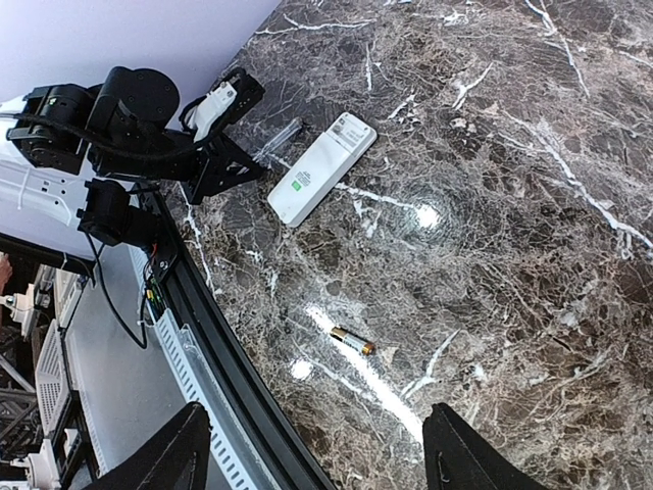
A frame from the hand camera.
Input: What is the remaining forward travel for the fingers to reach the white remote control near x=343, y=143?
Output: 30.8 cm along the approach axis.
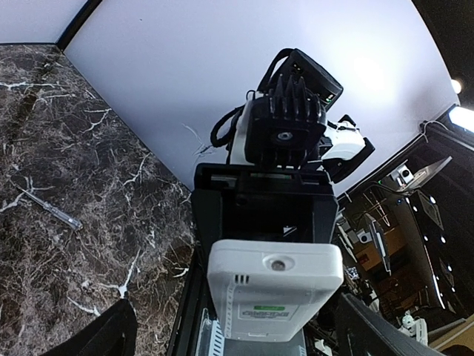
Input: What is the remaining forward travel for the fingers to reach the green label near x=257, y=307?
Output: 1.4 cm along the approach axis.
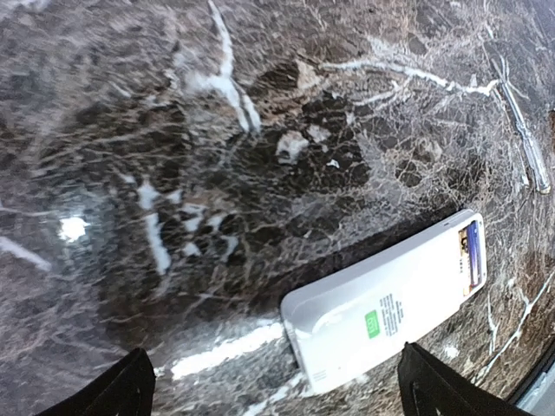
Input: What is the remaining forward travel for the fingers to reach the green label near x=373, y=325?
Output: 3.3 cm along the approach axis.
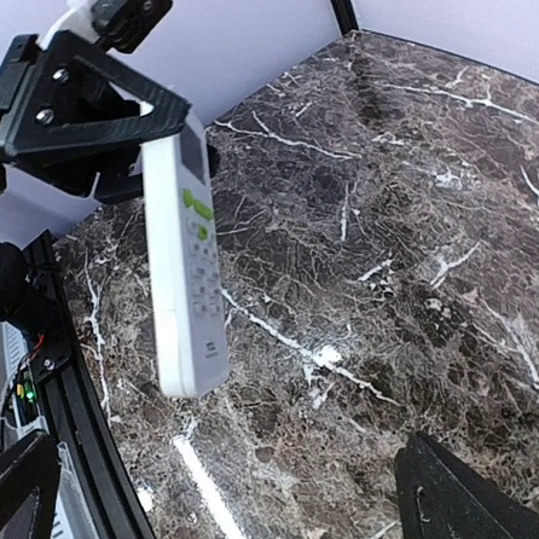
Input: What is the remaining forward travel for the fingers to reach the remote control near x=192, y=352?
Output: 6.1 cm along the approach axis.
